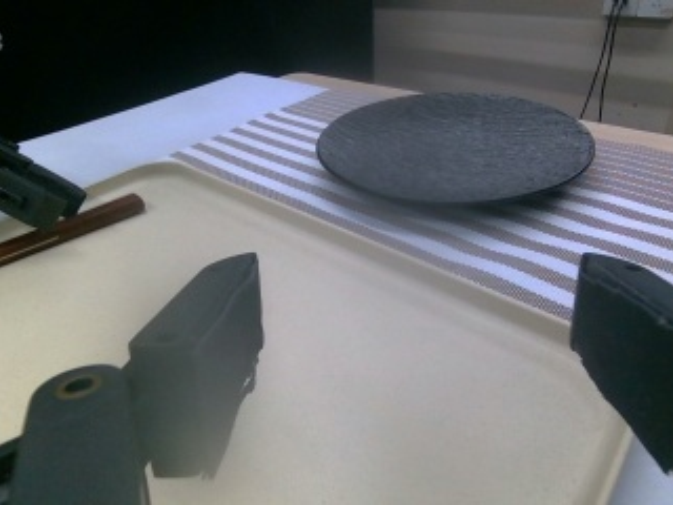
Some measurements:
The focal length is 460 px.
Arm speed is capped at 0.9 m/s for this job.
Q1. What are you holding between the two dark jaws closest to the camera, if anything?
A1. There is nothing between those two jaws.

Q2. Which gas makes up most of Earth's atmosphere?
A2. Nitrogen

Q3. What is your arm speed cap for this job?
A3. 0.9 m/s

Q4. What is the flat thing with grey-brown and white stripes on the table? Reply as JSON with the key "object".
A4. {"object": "placemat"}

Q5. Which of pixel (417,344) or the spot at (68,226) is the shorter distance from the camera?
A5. pixel (417,344)

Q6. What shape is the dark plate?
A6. The dark plate is round.

